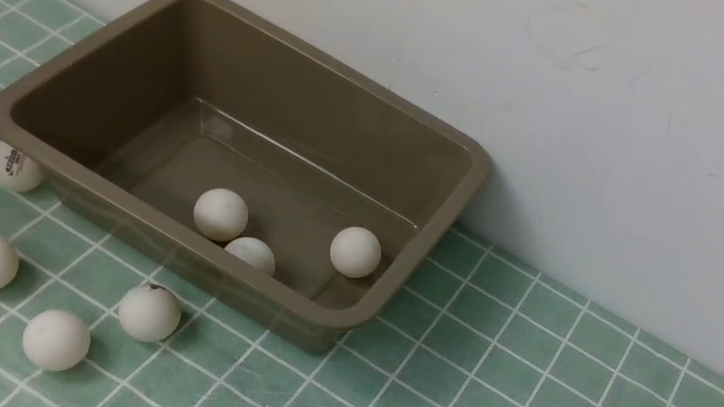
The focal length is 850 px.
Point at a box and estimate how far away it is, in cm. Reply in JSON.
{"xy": [192, 102], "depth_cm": 74.1}
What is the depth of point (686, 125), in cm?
57.7
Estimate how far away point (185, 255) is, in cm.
58.3
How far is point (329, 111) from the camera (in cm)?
69.6
